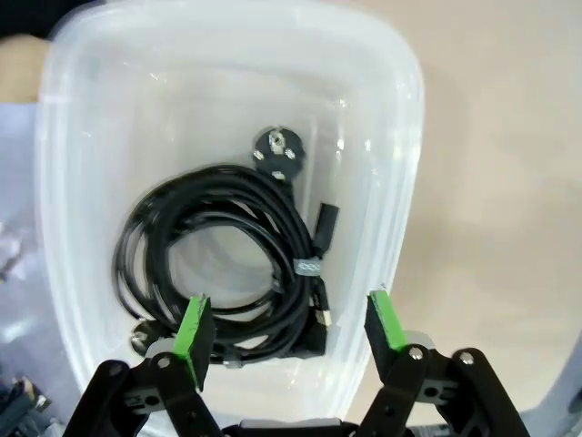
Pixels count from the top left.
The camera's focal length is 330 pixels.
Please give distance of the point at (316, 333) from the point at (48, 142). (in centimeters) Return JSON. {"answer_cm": 23.4}
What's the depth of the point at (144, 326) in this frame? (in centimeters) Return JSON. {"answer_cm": 26.1}
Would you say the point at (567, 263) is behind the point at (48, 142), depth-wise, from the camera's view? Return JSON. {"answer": true}
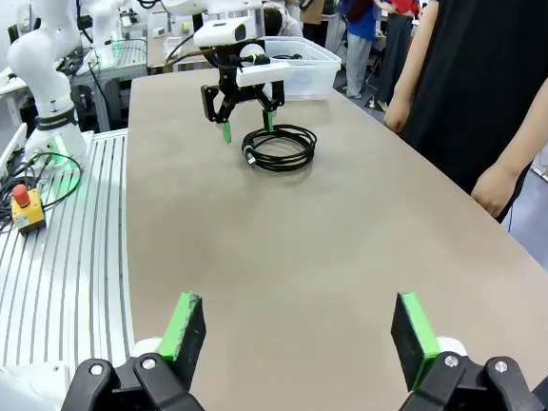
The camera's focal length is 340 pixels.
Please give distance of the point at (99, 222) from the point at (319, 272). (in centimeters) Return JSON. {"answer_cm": 52.7}
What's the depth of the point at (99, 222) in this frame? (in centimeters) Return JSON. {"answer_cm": 70.2}
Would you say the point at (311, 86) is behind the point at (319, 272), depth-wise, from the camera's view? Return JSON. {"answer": true}
